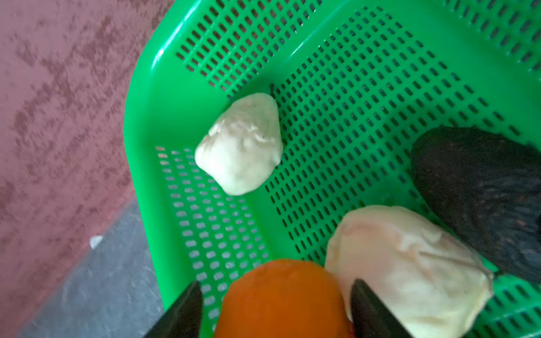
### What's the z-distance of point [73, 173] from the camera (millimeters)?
Maybe 284 mm.

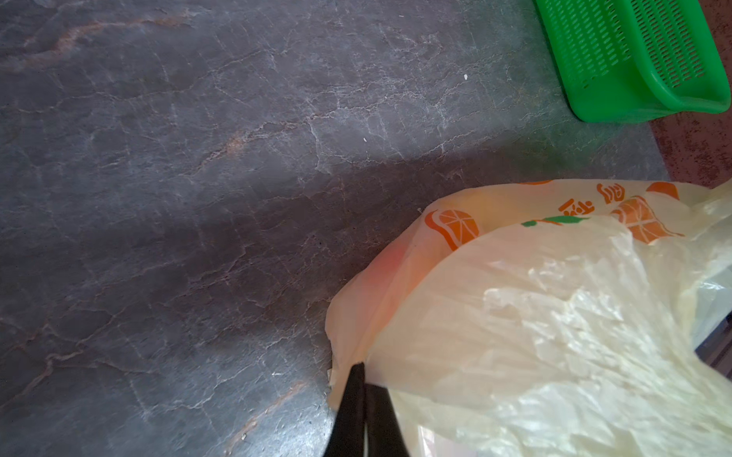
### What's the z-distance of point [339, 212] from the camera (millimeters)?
Maybe 218 mm.

